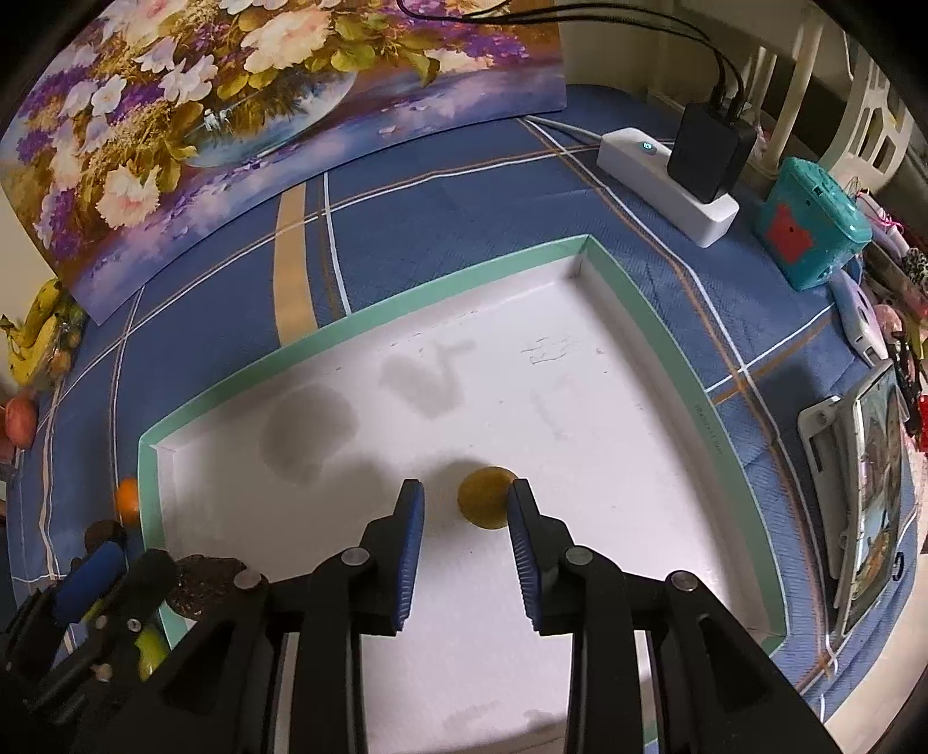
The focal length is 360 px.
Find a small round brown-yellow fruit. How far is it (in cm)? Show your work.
Pixel: (481, 493)
Edge pixels: (478, 526), (491, 466)
Size in the image = √((491 - 478)² + (526 - 466)²) = 61 px
True size ≈ 2.4 cm
Depth = focal length · true size / size in the image = 360 · 2.4 / 61 = 14.2 cm
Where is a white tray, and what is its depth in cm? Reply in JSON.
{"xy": [533, 362], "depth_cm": 17.1}
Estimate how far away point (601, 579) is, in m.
0.066
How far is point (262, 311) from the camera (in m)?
0.199
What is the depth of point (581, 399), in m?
0.162
